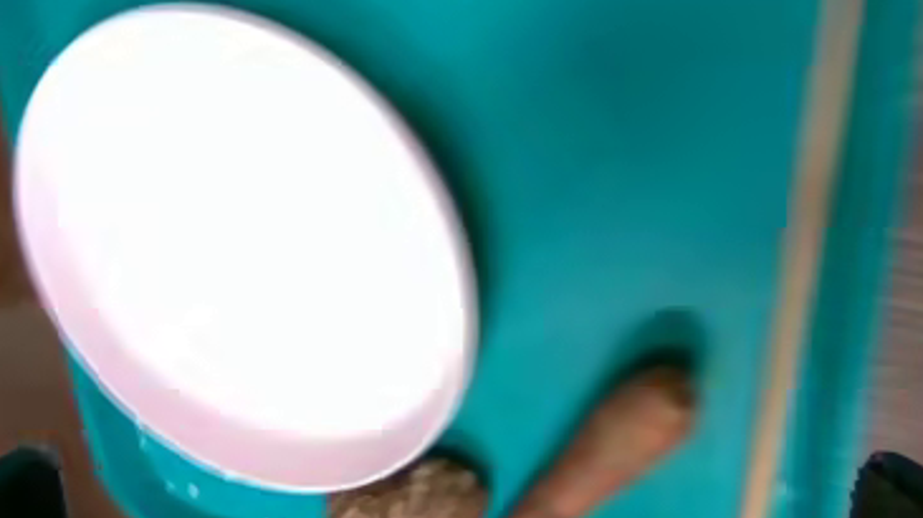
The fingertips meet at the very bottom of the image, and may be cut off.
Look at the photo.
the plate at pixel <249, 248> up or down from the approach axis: down
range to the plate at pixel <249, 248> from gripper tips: 0.225 meters
